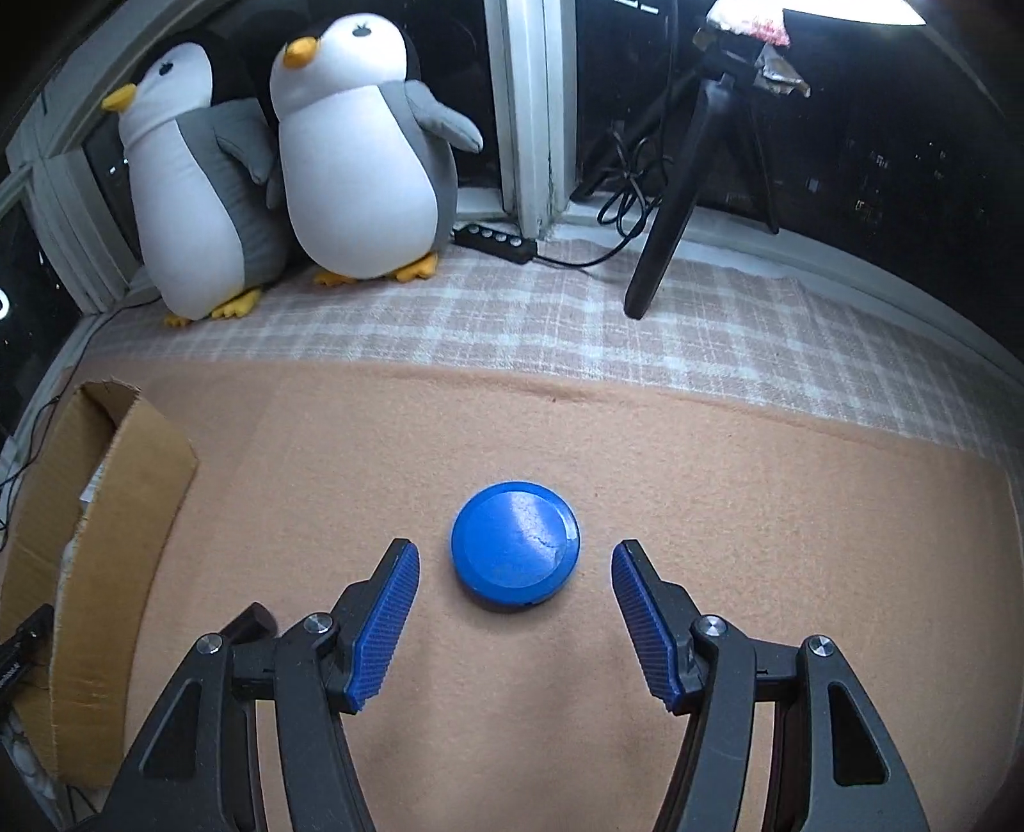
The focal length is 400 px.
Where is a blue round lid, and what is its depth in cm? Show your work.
Position in the image: (515, 544)
Edge pixels: (455, 520), (574, 568)
Size in pixels = sqrt((574 - 455)**2 + (568 - 520)**2) = 128 px
Actual size ~ 4.9 cm
Depth = focal length * actual size / size in pixels = 400 * 4.9 / 128 = 15.3 cm
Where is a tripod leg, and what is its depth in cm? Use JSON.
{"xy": [665, 236], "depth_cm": 19.1}
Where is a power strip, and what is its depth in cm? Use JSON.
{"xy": [493, 240], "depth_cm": 26.6}
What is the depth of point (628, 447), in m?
0.18
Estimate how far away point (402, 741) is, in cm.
11.6
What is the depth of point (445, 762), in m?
0.11
